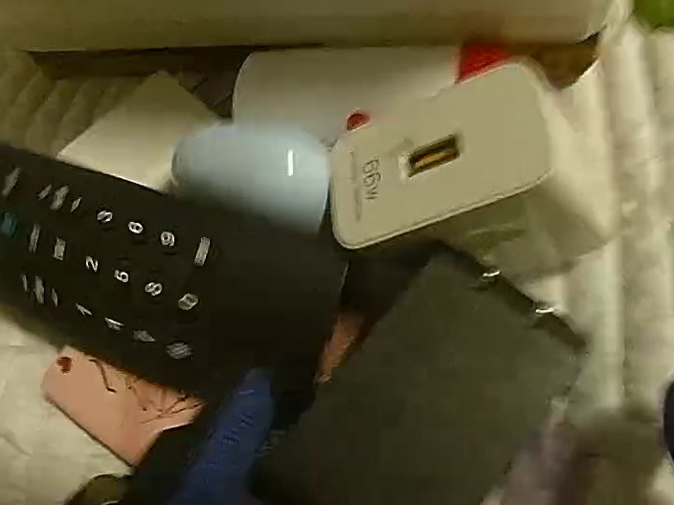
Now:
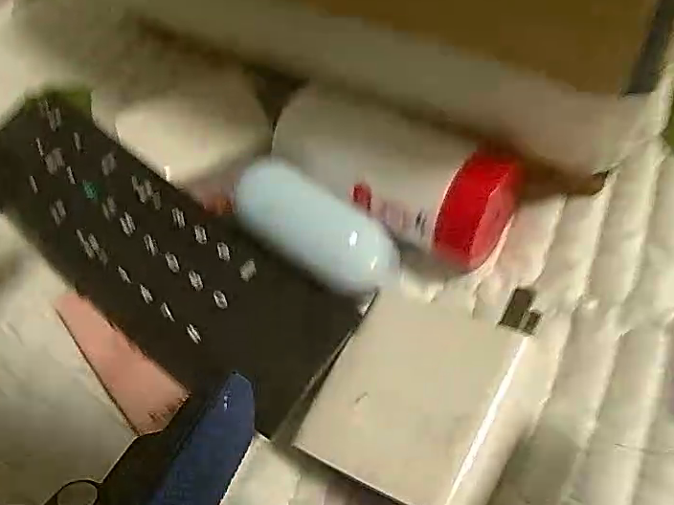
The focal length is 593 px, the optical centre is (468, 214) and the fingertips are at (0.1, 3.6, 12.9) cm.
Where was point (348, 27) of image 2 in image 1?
out of view
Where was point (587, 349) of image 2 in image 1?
[641, 249]
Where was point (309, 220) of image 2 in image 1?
[279, 168]
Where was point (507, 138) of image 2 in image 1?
[488, 30]
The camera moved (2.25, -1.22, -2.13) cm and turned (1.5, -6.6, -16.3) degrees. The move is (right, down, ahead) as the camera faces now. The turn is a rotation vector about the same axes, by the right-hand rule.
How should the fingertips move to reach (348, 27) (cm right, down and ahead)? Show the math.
Match in image 1: out of view, so can't triangulate
Depth by eye ≈ 15.1 cm
Right of the camera ≈ -3.2 cm
Down from the camera ≈ -5.0 cm
Offset = (right, down, depth) - fingertips = (-3.2, -5.0, 15.1) - (0.1, 3.6, 12.9) = (-3.3, -8.6, 2.2) cm
Between the fingers? no
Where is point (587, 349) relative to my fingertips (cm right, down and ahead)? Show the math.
Match in image 1: (641, 249)
Lens distortion: small
With the camera's turn undone = (641, 249) rotated by (-1.5, 6.6, 16.3) degrees = (698, 325)
Disparity in x = 698 - 587 = 111 px
Pixels from centre = 698 - 468 = 230 px
Depth = (focal length * move right - pixels from centre * move ahead) / disparity = (593 * 2.25 - 230 * (-2.13)) / 111 = (1334.25 - (-489.9)) / 111 = 1824.15 / 111 = 16.4 cm
Right of the camera ≈ 3.4 cm
Down from the camera ≈ 3.9 cm
Offset = (right, down, depth) - fingertips = (3.4, 3.9, 16.4) - (0.1, 3.6, 12.9) = (3.3, 0.3, 3.5) cm
Between the fingers? no
